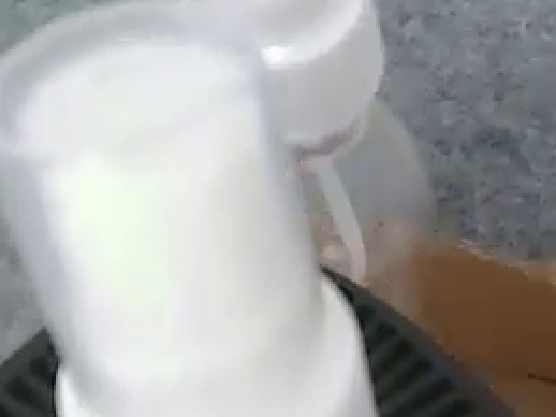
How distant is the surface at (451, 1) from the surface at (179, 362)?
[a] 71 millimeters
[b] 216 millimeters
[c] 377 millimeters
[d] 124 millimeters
b
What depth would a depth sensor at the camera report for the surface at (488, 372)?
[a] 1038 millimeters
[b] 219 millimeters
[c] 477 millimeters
b
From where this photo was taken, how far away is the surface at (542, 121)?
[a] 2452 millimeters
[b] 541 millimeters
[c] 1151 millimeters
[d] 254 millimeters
d
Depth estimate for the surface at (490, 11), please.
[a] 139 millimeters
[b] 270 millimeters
b
